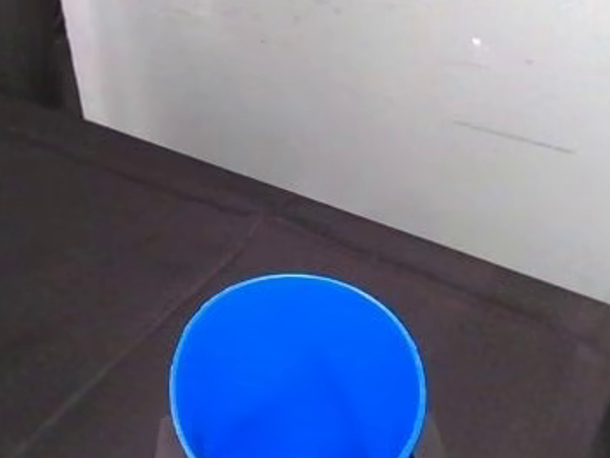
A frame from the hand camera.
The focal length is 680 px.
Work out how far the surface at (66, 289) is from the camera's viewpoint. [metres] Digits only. 0.440
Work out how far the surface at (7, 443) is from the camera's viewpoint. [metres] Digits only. 0.344
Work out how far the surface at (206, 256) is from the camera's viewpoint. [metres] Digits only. 0.468
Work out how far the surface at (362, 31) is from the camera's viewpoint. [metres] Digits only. 0.727
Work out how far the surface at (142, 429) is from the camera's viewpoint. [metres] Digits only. 0.353
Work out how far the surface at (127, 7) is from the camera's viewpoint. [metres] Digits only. 0.906
